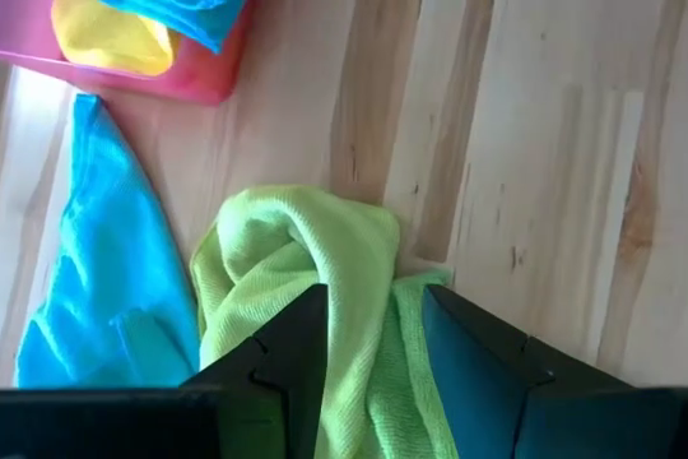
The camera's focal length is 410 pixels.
- Which way must you shift to be aligned with the blue towel @ (110, 333): left or right?
- left
- Up or down, and how much, to bring the fingers in line with the blue towel @ (110, 333) in the wrist camera picture?
- down by 4.1 in
- how much to nudge the hand left or right for the green cloth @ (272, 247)
- left by 2.1 in
- What planar move lines the claw up with the yellow towel @ (110, 38), no forward motion?
- left by 6.3 in, then up by 3.3 in
